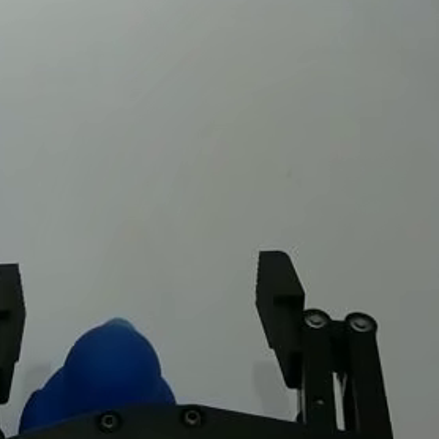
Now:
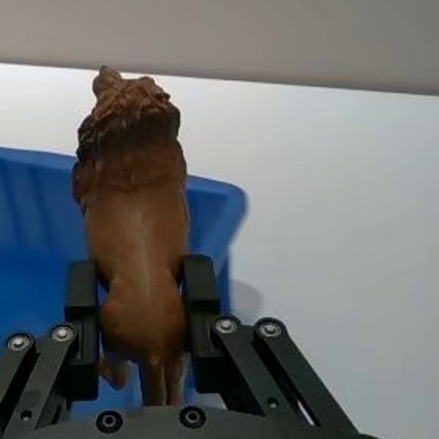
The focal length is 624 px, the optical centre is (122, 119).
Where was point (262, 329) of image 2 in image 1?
on the gripper
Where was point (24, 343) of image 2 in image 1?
on the gripper
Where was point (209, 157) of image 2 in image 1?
out of view
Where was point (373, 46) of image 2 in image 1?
out of view
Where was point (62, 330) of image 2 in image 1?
on the gripper
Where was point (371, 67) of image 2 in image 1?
out of view
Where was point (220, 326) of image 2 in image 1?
on the gripper
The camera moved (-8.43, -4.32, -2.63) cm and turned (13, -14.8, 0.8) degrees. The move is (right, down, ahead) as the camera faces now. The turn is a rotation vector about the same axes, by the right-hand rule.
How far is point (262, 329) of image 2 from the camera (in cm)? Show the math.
In image 1: it moves with the camera, so can't triangulate
Estimated depth ≈ 13.8 cm
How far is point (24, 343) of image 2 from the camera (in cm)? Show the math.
In image 1: it moves with the camera, so can't triangulate
Estimated depth ≈ 13.8 cm
